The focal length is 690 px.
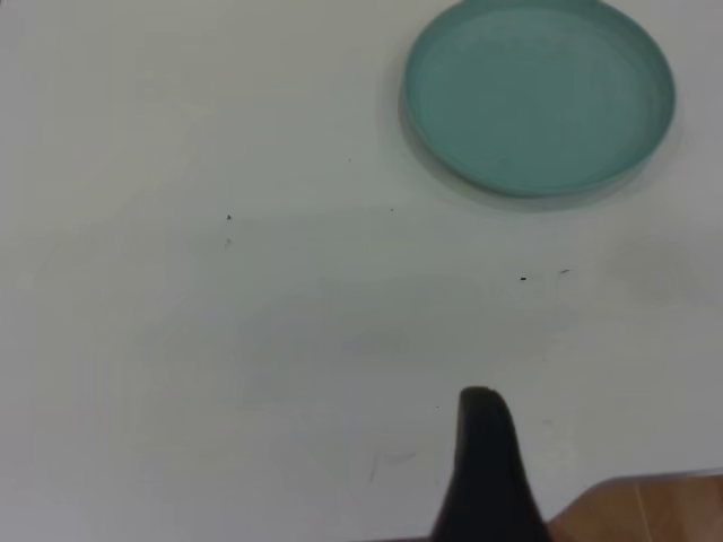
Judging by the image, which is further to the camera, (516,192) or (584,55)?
(584,55)

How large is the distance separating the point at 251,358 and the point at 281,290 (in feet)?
0.168

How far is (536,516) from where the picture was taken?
0.086 meters

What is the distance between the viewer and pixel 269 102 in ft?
1.772

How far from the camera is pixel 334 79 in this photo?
1.797 ft

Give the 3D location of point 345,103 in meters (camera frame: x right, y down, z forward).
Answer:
(-0.019, -0.137, 0.537)

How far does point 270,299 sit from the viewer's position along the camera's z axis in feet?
1.532

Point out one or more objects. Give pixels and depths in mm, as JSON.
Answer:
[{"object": "wooden floor strip", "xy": [644, 508], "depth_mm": 406}, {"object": "green plate", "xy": [540, 96], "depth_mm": 528}]

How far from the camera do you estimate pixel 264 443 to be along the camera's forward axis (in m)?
0.425

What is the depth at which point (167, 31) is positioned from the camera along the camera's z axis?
0.577 m

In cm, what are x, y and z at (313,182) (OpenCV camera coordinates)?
(-4.1, -7.1, 50.7)

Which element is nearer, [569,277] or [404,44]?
[569,277]

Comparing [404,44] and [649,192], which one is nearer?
[649,192]

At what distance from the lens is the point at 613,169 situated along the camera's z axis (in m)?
0.493

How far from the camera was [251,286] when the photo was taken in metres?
0.472

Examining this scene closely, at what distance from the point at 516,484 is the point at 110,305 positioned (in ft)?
1.388

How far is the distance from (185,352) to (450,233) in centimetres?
19.6
